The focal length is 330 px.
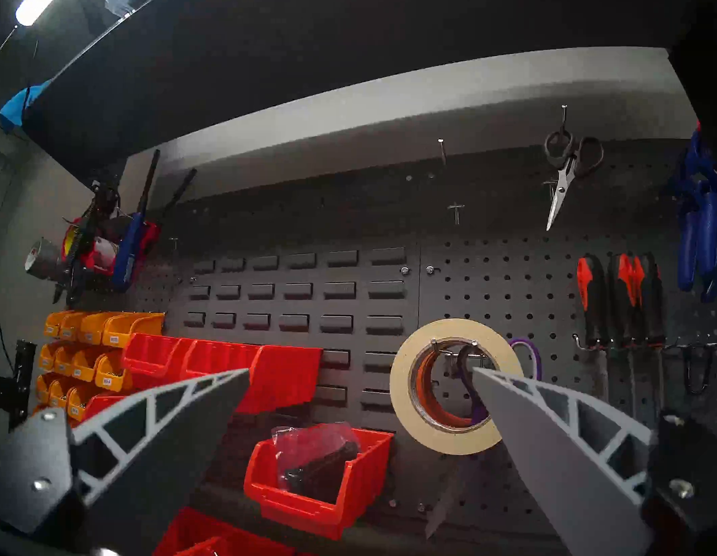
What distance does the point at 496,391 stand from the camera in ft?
0.31

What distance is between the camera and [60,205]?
4.139 ft

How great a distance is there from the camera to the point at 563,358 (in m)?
0.36

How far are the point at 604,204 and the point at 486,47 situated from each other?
314 mm

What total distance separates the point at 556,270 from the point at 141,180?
1.16m

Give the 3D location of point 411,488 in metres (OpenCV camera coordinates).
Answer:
(0.065, 0.260, 0.380)

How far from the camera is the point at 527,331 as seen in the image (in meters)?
0.38

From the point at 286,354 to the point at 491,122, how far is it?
56.2 cm

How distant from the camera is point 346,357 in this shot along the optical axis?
0.46 m

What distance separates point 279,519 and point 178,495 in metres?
0.28

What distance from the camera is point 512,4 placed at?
0.40 m

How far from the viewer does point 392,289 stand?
0.46 m

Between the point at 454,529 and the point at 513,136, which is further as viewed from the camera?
the point at 513,136

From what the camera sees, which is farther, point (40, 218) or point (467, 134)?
point (40, 218)

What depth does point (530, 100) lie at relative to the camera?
0.58 m

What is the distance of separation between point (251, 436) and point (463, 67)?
2.691 ft

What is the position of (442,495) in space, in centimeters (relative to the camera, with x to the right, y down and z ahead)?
(10.1, 26.2, 36.5)

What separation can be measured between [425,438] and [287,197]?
465 millimetres

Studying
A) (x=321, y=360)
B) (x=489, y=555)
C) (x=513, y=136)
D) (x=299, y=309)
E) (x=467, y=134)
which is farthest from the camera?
(x=467, y=134)

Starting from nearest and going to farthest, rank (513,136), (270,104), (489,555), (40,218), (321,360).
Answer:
(489,555) → (321,360) → (513,136) → (270,104) → (40,218)

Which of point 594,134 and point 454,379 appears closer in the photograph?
point 454,379

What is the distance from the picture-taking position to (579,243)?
1.276ft

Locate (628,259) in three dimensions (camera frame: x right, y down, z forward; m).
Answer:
(0.312, -0.022, 0.340)
